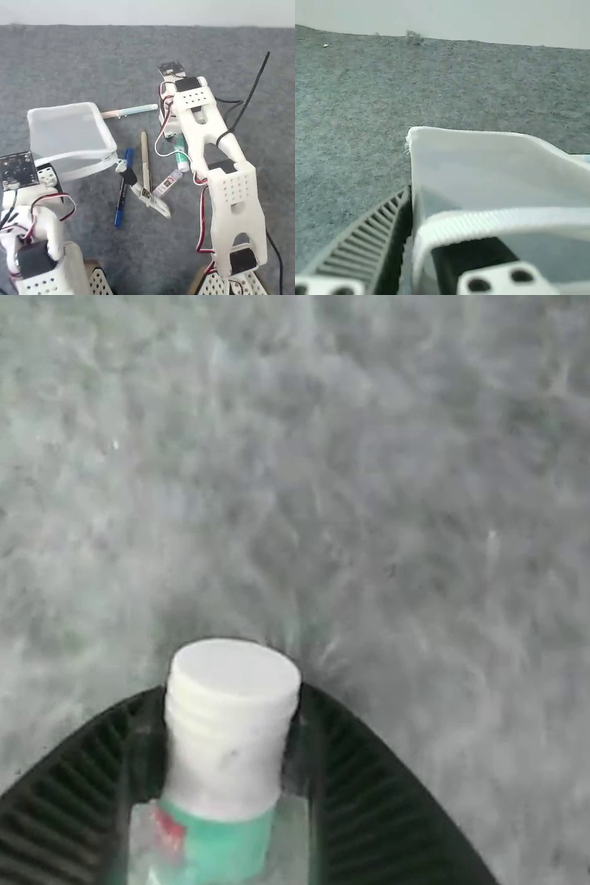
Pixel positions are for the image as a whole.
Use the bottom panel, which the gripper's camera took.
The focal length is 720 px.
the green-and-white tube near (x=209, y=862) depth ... 11.7 cm
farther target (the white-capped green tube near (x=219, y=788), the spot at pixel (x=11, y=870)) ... the white-capped green tube near (x=219, y=788)
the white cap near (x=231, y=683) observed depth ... 10.8 cm
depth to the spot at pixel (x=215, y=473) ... 10.9 cm
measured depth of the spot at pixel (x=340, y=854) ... 9.1 cm
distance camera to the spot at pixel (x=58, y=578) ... 11.5 cm
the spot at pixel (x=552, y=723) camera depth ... 12.7 cm
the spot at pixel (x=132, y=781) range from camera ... 10.7 cm
